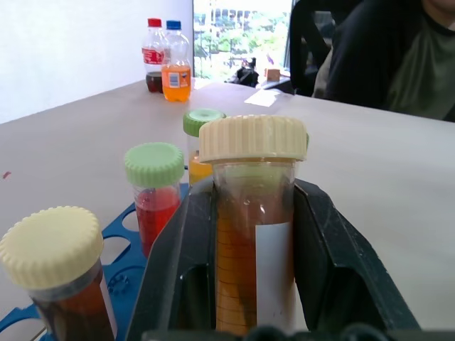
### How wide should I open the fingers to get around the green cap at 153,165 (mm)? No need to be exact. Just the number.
33

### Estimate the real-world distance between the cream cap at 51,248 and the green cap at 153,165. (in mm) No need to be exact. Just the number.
67

